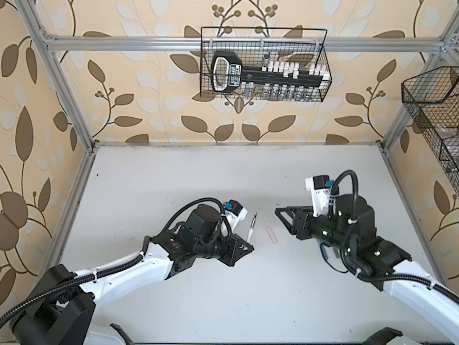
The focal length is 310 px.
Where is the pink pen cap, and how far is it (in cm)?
(272, 235), 96.9 cm
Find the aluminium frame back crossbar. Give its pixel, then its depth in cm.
(47, 42), 92.3 cm
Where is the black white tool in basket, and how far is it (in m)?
(228, 72), 0.847 m
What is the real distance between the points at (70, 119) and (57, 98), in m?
0.10
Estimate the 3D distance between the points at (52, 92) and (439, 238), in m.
1.33
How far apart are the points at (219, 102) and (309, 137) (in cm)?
39.5
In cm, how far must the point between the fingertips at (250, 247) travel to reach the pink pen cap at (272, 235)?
17.9
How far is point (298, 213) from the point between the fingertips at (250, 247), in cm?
17.9
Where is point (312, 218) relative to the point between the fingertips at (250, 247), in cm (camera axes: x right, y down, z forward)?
12.4, -9.0, -11.9
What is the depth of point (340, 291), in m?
0.86
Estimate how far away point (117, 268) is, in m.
0.50
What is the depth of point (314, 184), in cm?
69.9
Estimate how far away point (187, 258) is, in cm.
62.4
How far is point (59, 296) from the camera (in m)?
0.47
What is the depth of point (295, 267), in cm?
89.5
